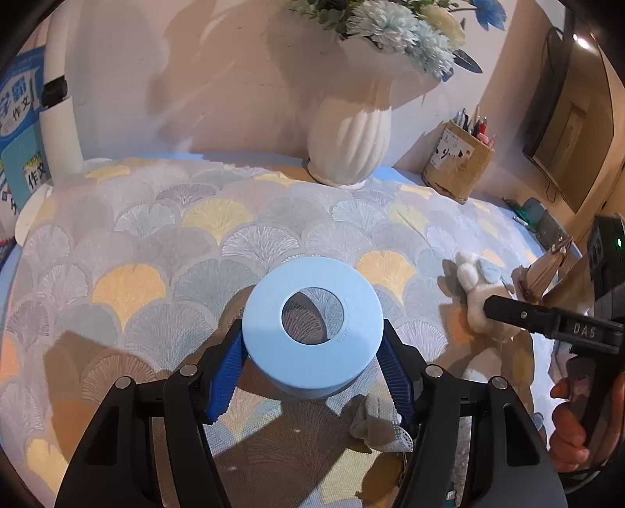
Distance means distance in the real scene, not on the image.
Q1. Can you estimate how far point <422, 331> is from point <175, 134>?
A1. About 33.4 cm apart.

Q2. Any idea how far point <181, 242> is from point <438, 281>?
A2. I get 21.2 cm.

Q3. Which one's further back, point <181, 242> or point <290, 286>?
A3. The more distant is point <181, 242>.

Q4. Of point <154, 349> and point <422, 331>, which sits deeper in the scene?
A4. Point <422, 331>, it's more distant.

